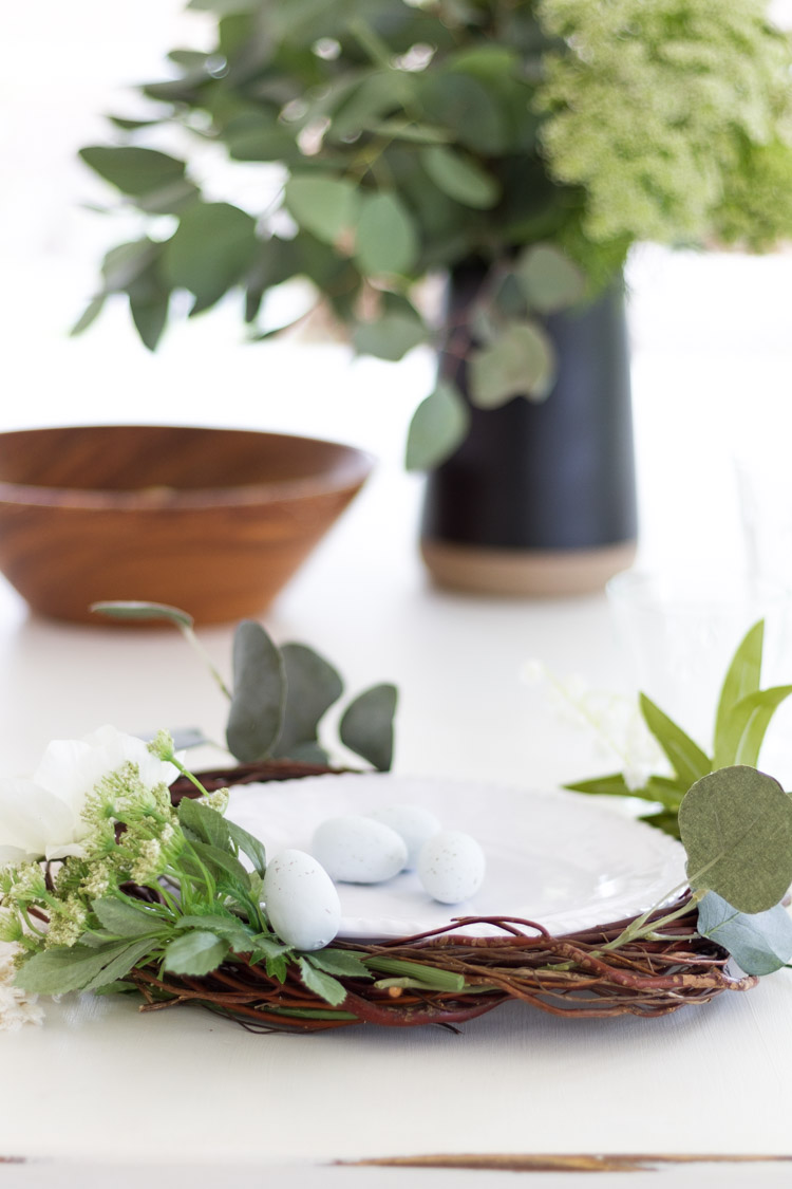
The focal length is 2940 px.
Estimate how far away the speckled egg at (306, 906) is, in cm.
126.6
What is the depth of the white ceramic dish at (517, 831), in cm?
141.7
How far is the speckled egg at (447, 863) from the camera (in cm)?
135.2
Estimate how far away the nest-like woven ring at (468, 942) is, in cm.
127.9
